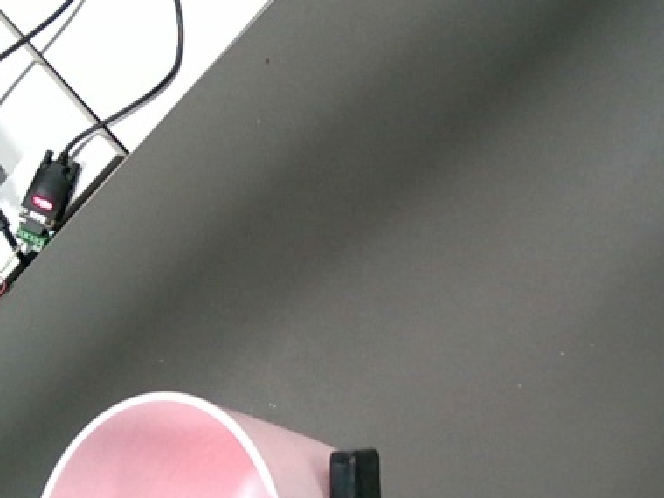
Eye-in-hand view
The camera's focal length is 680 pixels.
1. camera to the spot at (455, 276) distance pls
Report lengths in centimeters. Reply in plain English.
Along the camera's viewing axis, the spot at (455, 276) is 54.0 centimeters out.
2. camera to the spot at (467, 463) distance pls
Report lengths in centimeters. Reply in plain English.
Along the camera's viewing axis, the spot at (467, 463) is 53.2 centimeters out.
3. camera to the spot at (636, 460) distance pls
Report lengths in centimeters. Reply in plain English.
Along the camera's viewing axis, the spot at (636, 460) is 49.7 centimeters out.
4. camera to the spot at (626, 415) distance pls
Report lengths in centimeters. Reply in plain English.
Along the camera's viewing axis, the spot at (626, 415) is 50.0 centimeters out.
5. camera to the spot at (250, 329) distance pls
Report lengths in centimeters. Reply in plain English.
Along the camera's viewing axis, the spot at (250, 329) is 58.5 centimeters out.
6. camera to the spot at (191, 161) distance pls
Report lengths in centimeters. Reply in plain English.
Along the camera's viewing axis, the spot at (191, 161) is 60.4 centimeters out.
